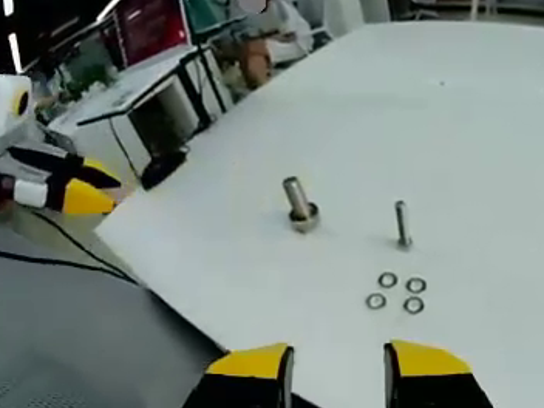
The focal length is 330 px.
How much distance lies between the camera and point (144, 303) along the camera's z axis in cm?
40.7

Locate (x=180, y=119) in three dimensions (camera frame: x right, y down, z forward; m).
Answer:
(-0.682, -0.604, 2.274)

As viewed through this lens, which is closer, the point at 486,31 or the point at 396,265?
the point at 396,265

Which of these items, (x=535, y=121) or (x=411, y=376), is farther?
(x=535, y=121)

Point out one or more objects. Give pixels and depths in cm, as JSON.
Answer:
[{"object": "stud", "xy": [402, 224], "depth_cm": 29.6}]

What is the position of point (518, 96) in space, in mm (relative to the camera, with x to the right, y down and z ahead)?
(431, -196, 439)

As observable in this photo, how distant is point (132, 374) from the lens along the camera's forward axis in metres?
0.322

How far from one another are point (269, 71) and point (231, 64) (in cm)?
87.4

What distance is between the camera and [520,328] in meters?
0.200

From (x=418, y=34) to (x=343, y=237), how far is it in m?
0.851

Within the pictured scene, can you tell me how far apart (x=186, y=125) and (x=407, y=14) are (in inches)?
129.74

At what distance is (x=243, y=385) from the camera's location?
3.18 inches

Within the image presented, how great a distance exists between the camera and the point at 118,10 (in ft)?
2.790

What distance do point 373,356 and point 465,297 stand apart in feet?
0.323

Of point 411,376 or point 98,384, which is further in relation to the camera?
point 98,384

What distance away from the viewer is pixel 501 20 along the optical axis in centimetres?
292.4

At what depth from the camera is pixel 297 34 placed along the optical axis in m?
2.222

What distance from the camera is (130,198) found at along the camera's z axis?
663mm
